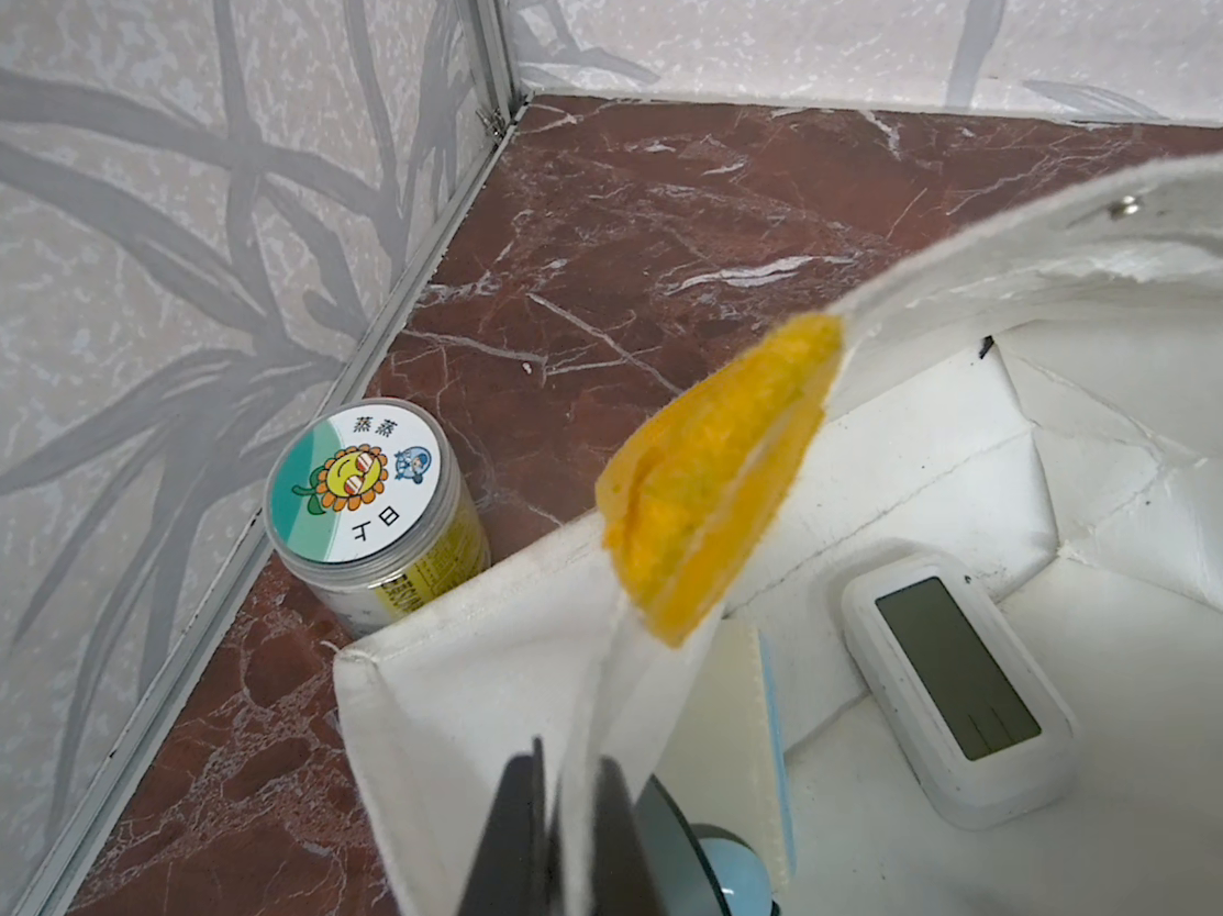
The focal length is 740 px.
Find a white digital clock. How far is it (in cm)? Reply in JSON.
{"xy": [985, 728], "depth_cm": 26.6}
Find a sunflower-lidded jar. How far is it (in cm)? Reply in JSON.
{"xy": [369, 513], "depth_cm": 30.5}
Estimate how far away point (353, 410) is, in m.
0.338
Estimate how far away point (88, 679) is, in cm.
38.0
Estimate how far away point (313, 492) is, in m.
0.315
